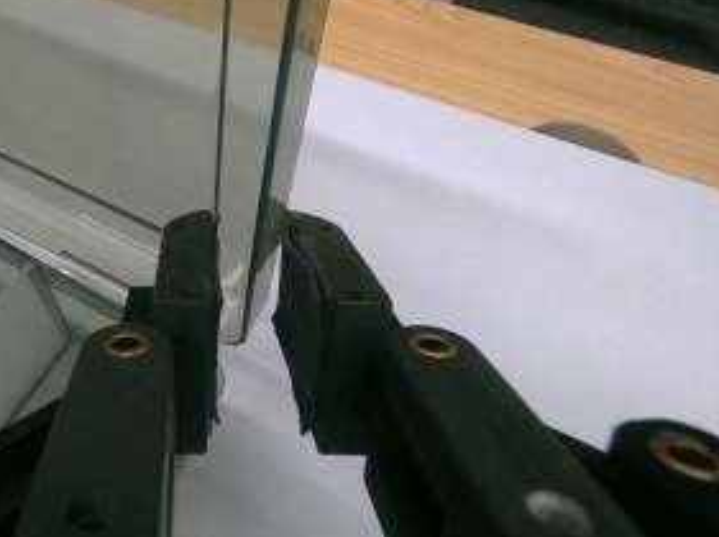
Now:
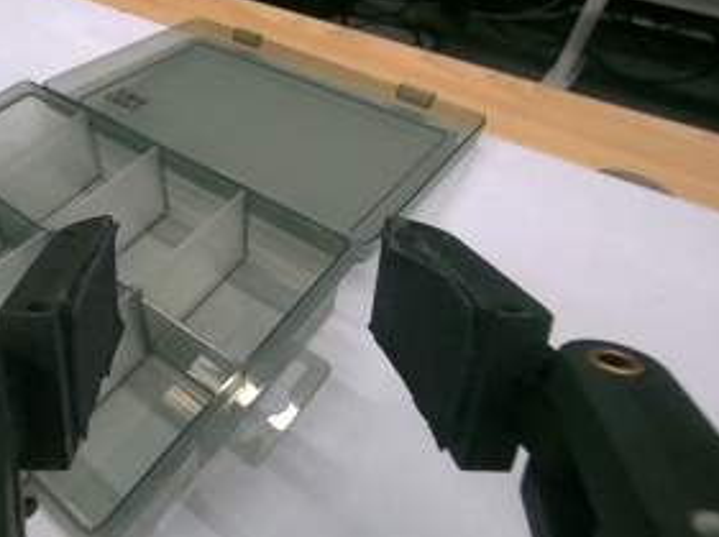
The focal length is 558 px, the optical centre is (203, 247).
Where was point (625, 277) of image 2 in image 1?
[610, 304]
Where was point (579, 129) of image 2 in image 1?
[513, 67]
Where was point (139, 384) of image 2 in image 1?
out of view
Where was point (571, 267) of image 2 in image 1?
[539, 295]
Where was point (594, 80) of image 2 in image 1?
out of view
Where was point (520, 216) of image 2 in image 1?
[462, 217]
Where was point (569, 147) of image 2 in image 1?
[504, 94]
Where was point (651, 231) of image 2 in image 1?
[631, 224]
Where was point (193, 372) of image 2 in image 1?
out of view
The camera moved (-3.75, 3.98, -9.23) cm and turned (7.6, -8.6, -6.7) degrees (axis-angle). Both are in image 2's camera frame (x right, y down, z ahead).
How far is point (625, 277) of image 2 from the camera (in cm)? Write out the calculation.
Match in image 1: (610, 304)
Lens distortion: small
Without the rotation = (610, 304) rotated by (-7.6, 8.6, 6.7) degrees = (755, 455)
Shift in y = 455 - 277 = 178 px
Pixels from centre = 455 - 247 = 208 px
Depth = (focal length × move down - pixels from centre × move ahead) / shift = (558 × 3.98 - 208 × (-9.23)) / 178 = (2220.84 - (-1919.84)) / 178 = 4140.68 / 178 = 23.3 cm
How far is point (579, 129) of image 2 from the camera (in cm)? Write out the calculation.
Match in image 1: (513, 67)
Lens distortion: small
Without the rotation = (513, 67) rotated by (-7.6, 8.6, 6.7) degrees = (638, 176)
Shift in x = 638 - 579 = 59 px
Pixels from centre = 638 - 203 = 435 px
Depth = (focal length × move right - pixels from centre × move ahead) / shift = (558 × (-3.75) - 435 × (-9.23)) / 59 = (-2092.5 - (-4015.05)) / 59 = 1922.55 / 59 = 32.6 cm
